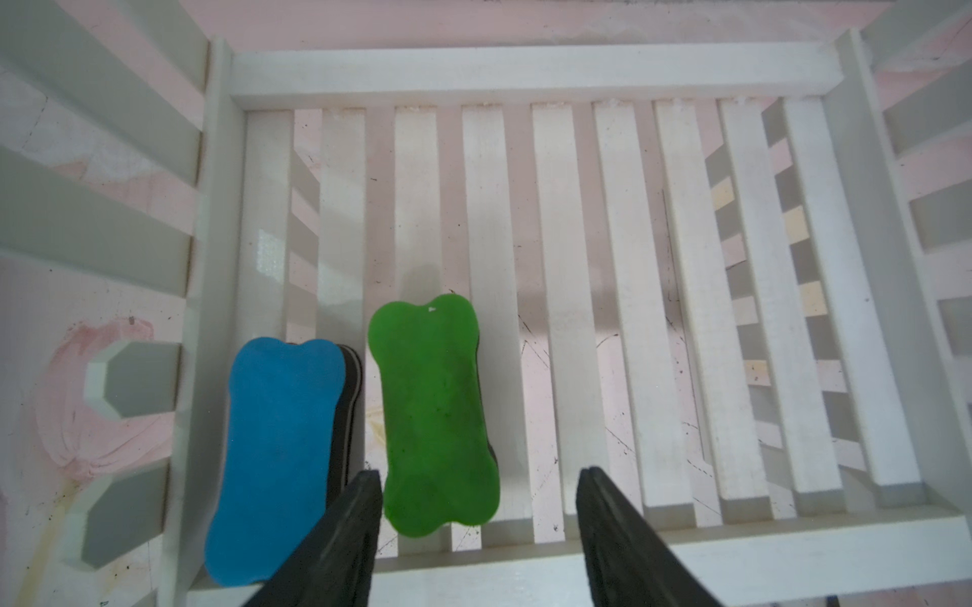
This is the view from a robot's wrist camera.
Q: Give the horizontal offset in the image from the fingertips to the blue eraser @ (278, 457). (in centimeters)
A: 6.5 cm left
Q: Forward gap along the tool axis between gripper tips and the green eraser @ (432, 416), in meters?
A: 0.021 m
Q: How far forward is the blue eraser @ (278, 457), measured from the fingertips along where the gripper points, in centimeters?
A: 1.4 cm
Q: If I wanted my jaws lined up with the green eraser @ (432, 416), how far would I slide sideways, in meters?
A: 0.016 m left
